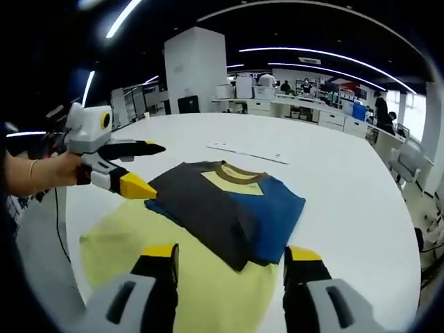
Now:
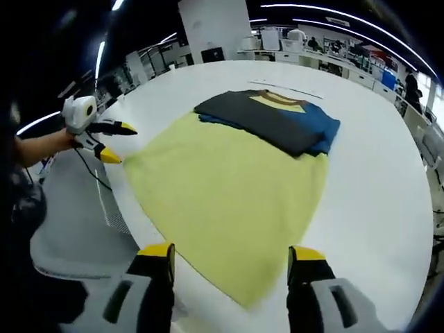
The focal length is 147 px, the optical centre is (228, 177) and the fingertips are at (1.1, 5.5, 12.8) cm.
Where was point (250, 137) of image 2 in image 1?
[190, 239]
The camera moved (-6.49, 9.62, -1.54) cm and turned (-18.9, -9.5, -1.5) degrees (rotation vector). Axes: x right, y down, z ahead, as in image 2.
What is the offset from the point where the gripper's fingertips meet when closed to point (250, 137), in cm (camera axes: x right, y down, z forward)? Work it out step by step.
Match in image 1: (190, 239)
Lens distortion: too large to triangulate
Depth by eye ~ 25.4 cm
Right of the camera ~ 3.9 cm
Down from the camera ~ -7.2 cm
From the fingertips = (right, down, depth) - fingertips = (3.9, -7.2, 25.4) - (1.1, 5.5, 12.8) = (2.8, -12.7, 12.6) cm
Between the fingers? no
